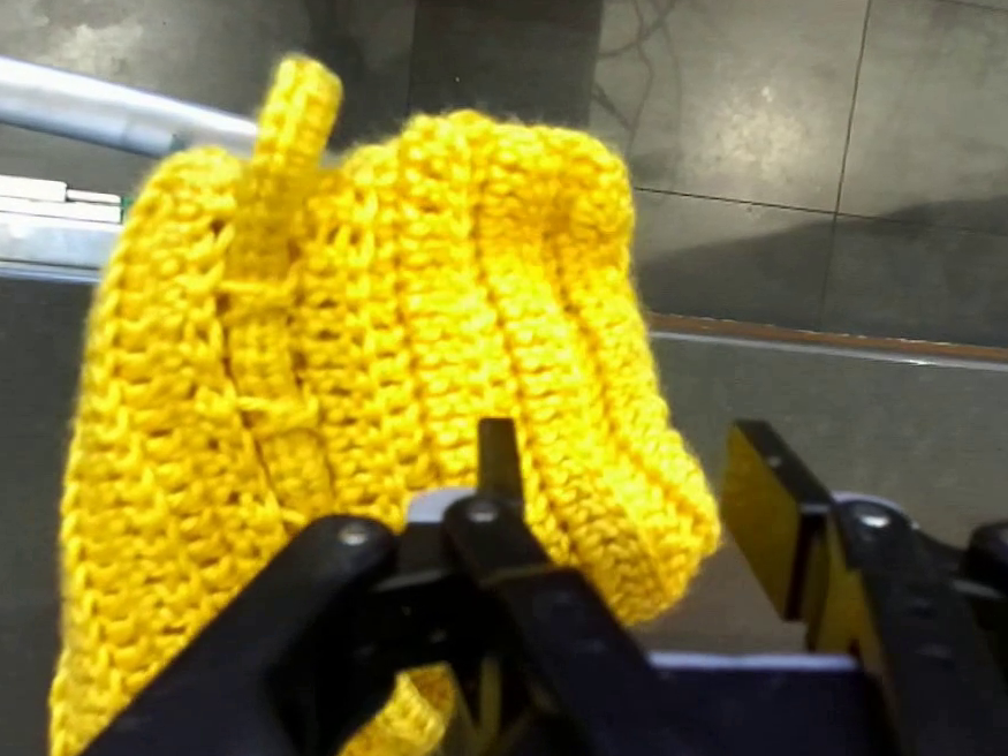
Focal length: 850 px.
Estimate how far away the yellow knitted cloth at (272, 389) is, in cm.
20.8
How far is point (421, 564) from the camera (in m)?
0.121
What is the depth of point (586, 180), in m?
0.213
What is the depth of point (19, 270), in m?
0.232
